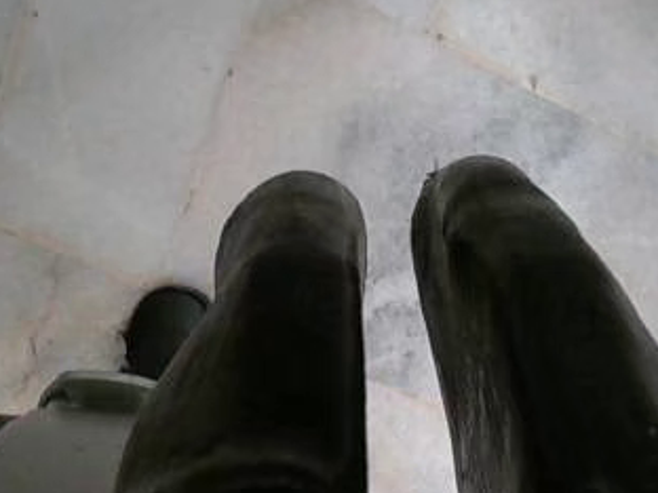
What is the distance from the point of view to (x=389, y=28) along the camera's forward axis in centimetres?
65.1

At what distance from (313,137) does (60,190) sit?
190 mm

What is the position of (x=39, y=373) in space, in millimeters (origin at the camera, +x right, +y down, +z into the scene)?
(-217, 97, 651)

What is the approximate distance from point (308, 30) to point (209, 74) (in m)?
0.080

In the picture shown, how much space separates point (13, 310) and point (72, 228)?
0.076m

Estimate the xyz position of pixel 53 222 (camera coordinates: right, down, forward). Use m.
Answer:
(-0.201, -0.017, 0.643)

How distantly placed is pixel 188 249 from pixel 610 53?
0.357m

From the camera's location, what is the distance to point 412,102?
2.151 ft

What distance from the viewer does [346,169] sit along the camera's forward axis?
65.5cm

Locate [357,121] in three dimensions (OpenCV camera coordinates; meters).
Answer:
(0.022, -0.094, 0.654)

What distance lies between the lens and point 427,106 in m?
0.656

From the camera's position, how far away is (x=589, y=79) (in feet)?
2.176

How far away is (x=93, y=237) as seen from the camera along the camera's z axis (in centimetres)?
64.5

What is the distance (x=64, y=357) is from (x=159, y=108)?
0.652ft

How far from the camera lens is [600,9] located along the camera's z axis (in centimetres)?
66.0

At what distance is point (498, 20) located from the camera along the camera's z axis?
0.656 meters

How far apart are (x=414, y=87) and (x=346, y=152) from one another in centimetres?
7.1

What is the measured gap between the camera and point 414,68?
0.654 metres
